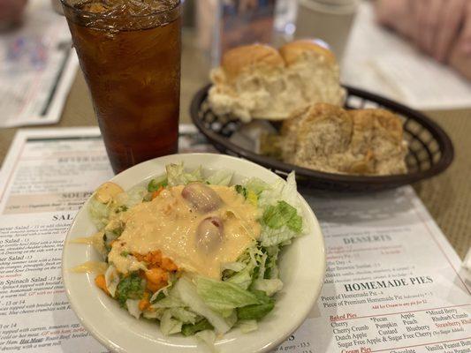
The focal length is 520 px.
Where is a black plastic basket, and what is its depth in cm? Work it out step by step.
Position in the image: (414, 132)
Endpoints: (199, 129), (453, 155)
Span in pixels = √((453 - 199)² + (155 - 129)²) = 255 px
Real span ≈ 23.0 cm
Depth = focal length · real span / span in pixels = 520 · 23.0 / 255 = 46.9 cm
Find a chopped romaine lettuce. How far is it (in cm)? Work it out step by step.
Position in the image: (224, 295)
Endpoints: (196, 288), (259, 303)
Span in pixels = √((259 - 196)² + (303 - 288)²) = 65 px
Real span ≈ 4.0 cm
Depth = focal length · real span / span in pixels = 520 · 4.0 / 65 = 32.0 cm
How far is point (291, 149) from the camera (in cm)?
44.5
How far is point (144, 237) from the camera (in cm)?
34.1
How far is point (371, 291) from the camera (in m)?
0.383
